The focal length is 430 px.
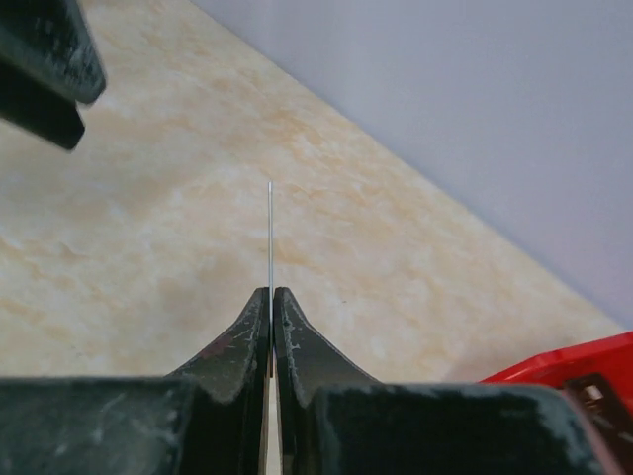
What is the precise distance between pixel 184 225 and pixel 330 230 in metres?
0.146

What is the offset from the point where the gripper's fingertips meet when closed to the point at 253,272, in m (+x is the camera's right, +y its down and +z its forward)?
(-0.040, 0.009, 0.222)

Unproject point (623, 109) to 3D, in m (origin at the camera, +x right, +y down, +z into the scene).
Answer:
(0.283, -0.118, 0.414)

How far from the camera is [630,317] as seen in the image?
495mm

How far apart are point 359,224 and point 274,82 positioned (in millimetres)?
260

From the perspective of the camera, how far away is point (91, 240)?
1.096 ft

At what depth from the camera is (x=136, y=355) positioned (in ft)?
0.950

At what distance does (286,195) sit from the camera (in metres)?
0.448

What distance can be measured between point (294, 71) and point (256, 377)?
23.46 inches

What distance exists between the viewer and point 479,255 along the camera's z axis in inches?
19.41

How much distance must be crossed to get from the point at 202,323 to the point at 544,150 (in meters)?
0.393

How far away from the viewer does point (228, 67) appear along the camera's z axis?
57.4 cm

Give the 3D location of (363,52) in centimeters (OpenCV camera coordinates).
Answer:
(5.8, -23.1, 54.0)

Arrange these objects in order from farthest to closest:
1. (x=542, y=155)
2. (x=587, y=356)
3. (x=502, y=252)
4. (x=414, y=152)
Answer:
(x=414, y=152) → (x=502, y=252) → (x=542, y=155) → (x=587, y=356)

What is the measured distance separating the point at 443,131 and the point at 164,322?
39.0cm

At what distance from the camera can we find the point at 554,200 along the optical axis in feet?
1.594

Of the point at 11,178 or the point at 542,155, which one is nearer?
the point at 11,178

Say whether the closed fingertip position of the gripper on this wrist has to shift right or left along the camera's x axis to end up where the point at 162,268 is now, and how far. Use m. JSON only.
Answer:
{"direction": "left", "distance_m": 0.111}

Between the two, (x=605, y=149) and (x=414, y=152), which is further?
(x=414, y=152)

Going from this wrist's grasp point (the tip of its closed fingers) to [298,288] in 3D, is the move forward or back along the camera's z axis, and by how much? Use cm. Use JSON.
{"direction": "forward", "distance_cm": 22.8}

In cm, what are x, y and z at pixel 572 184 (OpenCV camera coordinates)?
(26.8, -5.6, 46.8)

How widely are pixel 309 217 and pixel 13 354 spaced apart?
277mm

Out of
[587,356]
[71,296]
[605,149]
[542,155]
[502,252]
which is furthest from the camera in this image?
[502,252]

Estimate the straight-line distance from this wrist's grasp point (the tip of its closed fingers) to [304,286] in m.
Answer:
0.233

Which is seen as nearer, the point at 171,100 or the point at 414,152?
the point at 171,100

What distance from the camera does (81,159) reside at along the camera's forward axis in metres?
0.384

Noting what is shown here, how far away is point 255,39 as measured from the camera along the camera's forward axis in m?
0.626
